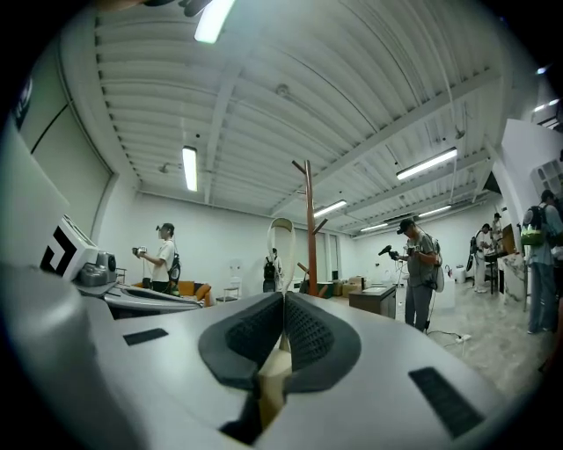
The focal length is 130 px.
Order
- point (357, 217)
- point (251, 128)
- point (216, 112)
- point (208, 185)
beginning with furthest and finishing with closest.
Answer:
point (357, 217) > point (208, 185) > point (251, 128) > point (216, 112)

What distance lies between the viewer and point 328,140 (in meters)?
1.99

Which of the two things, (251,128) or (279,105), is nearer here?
(279,105)

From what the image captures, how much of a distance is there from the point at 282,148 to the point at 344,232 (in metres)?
4.87

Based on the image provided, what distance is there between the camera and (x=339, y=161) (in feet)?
7.78

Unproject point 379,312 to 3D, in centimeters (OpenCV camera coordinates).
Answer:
(131.3, 118.9, 143.4)

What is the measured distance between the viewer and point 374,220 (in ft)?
16.41

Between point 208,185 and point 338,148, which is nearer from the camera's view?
point 338,148

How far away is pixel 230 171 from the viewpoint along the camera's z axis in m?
2.74

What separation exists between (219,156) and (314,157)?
185.8cm

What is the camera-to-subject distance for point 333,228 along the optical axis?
586.8cm

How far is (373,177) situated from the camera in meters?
2.87

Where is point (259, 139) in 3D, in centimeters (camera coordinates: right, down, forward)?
(-43.6, -148.1, 199.3)

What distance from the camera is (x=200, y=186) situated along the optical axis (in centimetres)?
317.8

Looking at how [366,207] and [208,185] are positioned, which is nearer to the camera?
[208,185]

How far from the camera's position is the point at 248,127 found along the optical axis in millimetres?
1767

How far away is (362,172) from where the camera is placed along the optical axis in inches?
106.83

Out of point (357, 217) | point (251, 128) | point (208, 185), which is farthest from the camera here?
point (357, 217)

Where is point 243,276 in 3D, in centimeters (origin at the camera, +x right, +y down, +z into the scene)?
(-127.2, 151.1, 383.9)

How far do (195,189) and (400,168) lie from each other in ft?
15.56

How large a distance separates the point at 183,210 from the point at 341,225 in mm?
6030

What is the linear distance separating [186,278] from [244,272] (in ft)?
5.40

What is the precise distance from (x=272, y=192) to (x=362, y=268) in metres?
5.01
